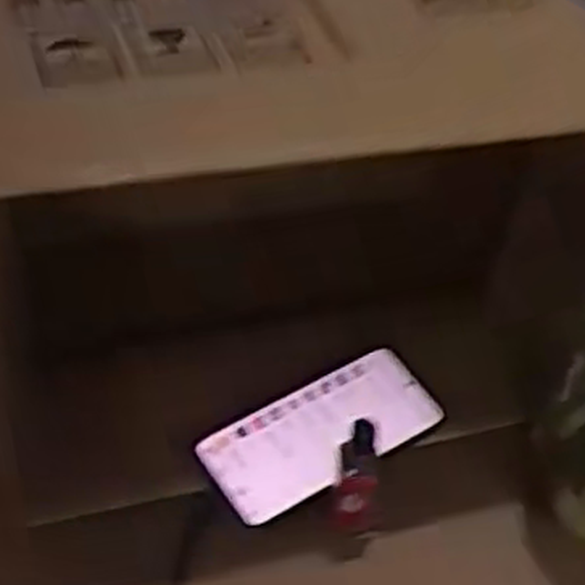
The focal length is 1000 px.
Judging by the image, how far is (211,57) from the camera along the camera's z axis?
0.58 meters

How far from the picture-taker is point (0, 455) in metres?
0.64

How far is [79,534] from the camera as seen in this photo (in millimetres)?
611

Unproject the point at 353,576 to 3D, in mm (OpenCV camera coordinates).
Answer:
(38, 174, 601)

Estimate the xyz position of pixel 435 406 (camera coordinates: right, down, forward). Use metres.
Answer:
(0.098, 0.078, 0.678)

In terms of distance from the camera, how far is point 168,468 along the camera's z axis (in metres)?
0.64

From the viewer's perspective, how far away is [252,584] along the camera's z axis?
0.59m

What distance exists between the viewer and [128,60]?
0.58 meters

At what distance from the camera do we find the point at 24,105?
1.885ft

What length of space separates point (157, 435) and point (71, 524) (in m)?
0.08

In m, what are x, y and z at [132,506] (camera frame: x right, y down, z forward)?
(-0.101, 0.136, 0.624)

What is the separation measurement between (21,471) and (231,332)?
0.18m

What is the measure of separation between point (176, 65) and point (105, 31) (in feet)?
0.14

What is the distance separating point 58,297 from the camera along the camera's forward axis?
0.82 meters

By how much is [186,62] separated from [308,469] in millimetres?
258

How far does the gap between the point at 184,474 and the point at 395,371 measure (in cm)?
16.3

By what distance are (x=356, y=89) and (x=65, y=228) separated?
33.4cm

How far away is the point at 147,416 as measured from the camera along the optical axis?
0.66 m
